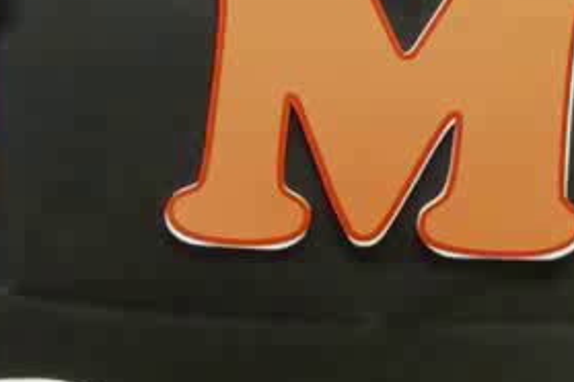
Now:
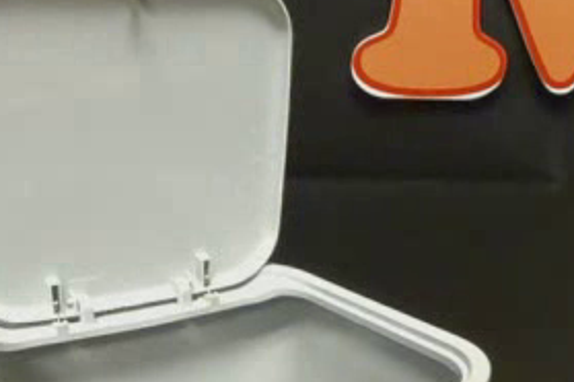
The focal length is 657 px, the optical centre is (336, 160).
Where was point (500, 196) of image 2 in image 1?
[310, 337]
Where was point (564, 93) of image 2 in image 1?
[369, 245]
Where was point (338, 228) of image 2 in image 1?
[163, 360]
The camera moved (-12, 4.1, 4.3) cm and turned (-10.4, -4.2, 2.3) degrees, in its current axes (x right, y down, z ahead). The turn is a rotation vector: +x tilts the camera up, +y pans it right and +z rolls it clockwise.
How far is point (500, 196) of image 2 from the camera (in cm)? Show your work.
In image 1: (310, 337)
Lens distortion: too large to triangulate
Estimated depth ≈ 56.4 cm
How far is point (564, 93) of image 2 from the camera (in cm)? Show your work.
In image 1: (369, 245)
Lens distortion: too large to triangulate
Estimated depth ≈ 52.8 cm
